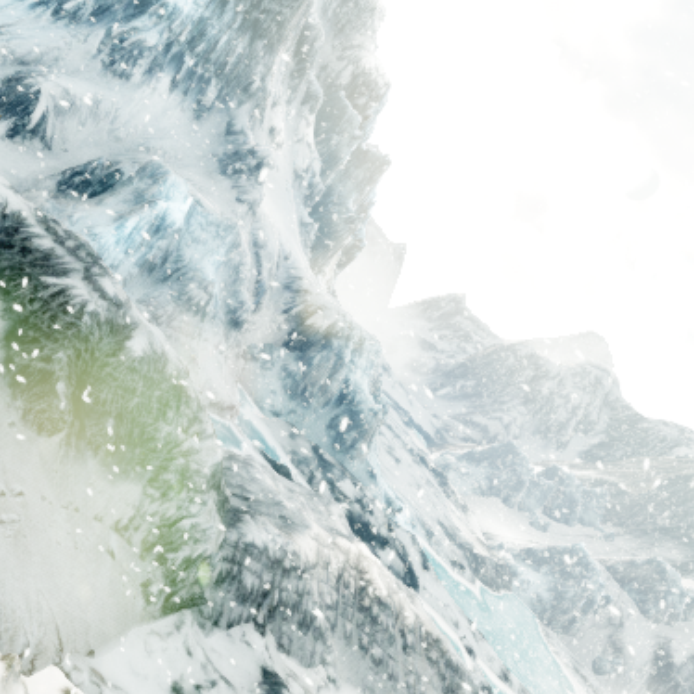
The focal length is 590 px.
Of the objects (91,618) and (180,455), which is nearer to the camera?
(91,618)

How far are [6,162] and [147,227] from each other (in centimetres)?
480

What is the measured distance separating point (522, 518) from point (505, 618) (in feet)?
79.4

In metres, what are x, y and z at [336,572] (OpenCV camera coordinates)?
(-0.36, 5.92, 15.81)

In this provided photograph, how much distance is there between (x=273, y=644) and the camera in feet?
41.7

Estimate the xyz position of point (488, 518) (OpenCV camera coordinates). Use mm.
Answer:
(12694, 15779, 56953)

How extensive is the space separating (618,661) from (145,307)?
47.1 meters

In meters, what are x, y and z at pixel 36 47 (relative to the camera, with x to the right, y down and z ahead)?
(-11.90, -11.45, 21.23)

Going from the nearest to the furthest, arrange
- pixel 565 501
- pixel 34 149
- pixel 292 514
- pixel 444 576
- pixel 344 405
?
pixel 292 514 → pixel 34 149 → pixel 344 405 → pixel 444 576 → pixel 565 501

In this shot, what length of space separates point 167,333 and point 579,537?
5705 cm

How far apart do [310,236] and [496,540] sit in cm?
3050

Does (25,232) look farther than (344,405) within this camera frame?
No

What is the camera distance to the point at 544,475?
68.5m

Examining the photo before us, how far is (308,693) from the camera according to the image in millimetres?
12509

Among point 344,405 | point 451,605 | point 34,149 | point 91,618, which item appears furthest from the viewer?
point 344,405

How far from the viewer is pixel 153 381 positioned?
11950 millimetres

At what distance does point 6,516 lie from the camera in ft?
26.5

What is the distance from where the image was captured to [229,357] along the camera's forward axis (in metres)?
23.7

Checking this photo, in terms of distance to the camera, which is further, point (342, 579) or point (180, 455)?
point (342, 579)

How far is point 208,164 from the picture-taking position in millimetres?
25844

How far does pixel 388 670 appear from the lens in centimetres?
1584

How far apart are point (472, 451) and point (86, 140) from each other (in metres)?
52.1

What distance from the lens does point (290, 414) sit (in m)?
26.7
